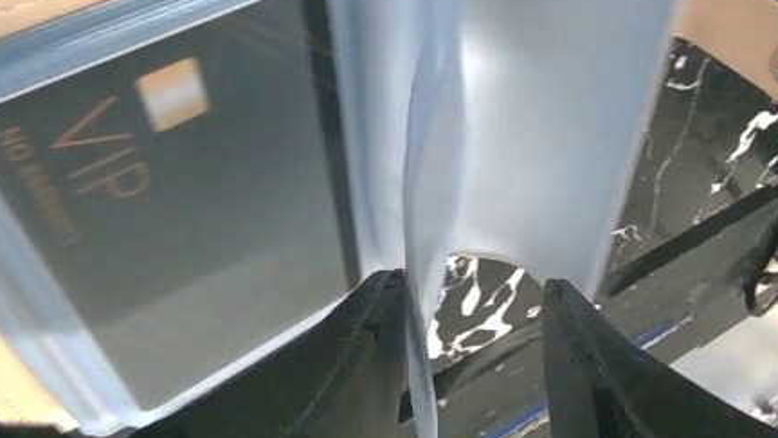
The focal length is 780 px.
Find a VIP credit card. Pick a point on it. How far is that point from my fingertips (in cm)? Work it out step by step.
Where the fingertips would meet: at (468, 290), depth ≈ 14.9 cm
VIP credit card: at (162, 161), depth ≈ 12.1 cm
Ahead = object depth - fingertip depth = 12.1 - 14.9 = -2.8 cm
Right of the fingertips ≈ -4.7 cm
Down from the fingertips ≈ -2.3 cm
Distance = sqrt(ahead^2 + right^2 + down^2) = sqrt((-2.8)^2 + (-4.7)^2 + (-2.3)^2) = 5.9 cm
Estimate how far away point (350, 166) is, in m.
0.15
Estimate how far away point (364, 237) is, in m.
0.17
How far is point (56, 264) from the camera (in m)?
0.12
